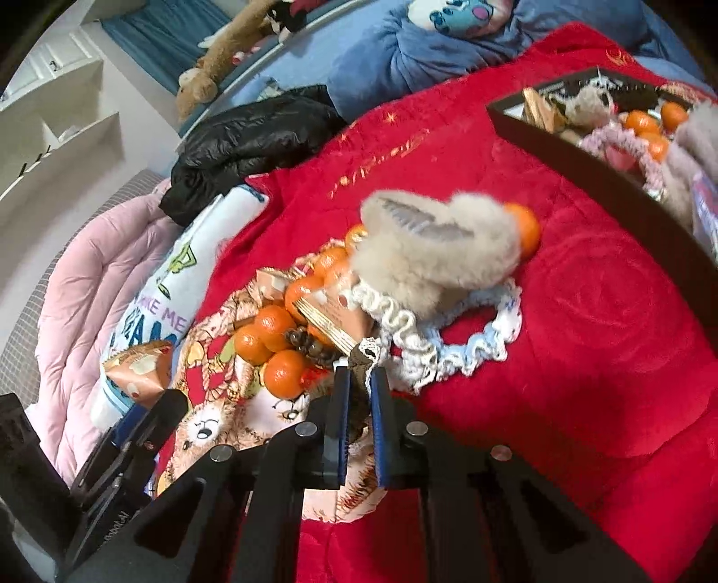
What's the distance from my viewpoint to the brown scrunchie near <361, 358>?
Answer:
Around 0.13 meters.
What's the range from the camera to the spot at pixel <216, 310>?
Answer:
Around 0.35 meters.
Estimate the distance between the camera and the spot at pixel <443, 310>.
Answer:
Around 0.14 meters.
Tell me the distance from the camera to the spot at pixel <492, 116>.
Answer:
Around 0.22 meters.
Depth to the spot at pixel <253, 466>, please.
Answer:
Around 0.07 meters.
Give me the range from the camera to the spot at pixel <266, 251>.
Answer:
Around 0.39 meters.
Which sits closer to the camera, the spot at pixel <326, 273> or the spot at pixel <264, 134>, in this frame?
Answer:
The spot at pixel <326, 273>.
